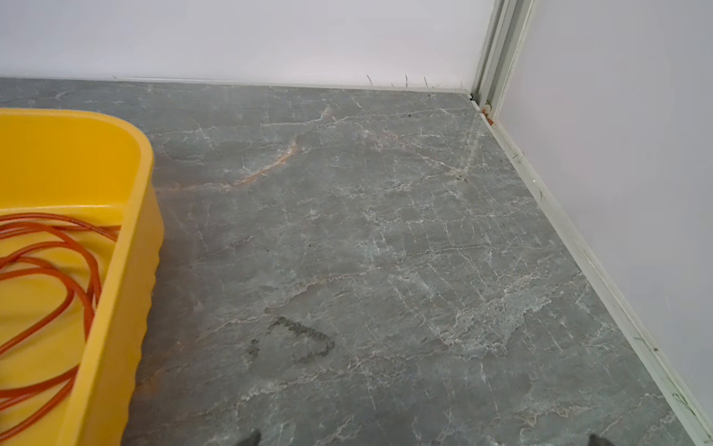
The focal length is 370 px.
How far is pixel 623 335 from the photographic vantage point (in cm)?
24.1

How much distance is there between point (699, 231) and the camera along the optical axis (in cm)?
22.5

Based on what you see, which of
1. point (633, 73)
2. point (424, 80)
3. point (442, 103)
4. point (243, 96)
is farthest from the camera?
point (424, 80)

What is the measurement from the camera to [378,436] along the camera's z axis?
19.6 cm

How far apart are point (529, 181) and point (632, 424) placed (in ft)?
0.735

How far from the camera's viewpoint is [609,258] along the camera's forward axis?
290 millimetres

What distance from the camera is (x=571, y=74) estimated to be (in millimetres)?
350

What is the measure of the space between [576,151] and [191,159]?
34.9 centimetres

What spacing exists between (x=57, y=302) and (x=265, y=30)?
0.314 metres

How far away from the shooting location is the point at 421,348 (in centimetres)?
23.1

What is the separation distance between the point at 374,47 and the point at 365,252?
28.4 cm

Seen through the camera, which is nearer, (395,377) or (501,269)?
(395,377)

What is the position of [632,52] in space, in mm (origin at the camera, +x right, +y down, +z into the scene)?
(231, -134, 283)

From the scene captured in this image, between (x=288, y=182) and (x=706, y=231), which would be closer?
(x=706, y=231)

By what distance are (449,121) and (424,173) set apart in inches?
3.91

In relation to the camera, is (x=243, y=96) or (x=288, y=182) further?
(x=243, y=96)

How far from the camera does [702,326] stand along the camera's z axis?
22.0 centimetres

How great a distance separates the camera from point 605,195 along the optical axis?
0.303 meters

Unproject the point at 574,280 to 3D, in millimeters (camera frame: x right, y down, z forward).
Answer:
(178, 43, 274)

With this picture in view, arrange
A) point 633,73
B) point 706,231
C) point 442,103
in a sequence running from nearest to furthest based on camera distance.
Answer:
1. point 706,231
2. point 633,73
3. point 442,103

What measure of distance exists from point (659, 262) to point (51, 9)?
0.569 meters

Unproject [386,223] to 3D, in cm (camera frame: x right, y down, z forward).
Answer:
(2.7, 0.1, 30.5)

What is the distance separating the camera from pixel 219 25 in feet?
1.407
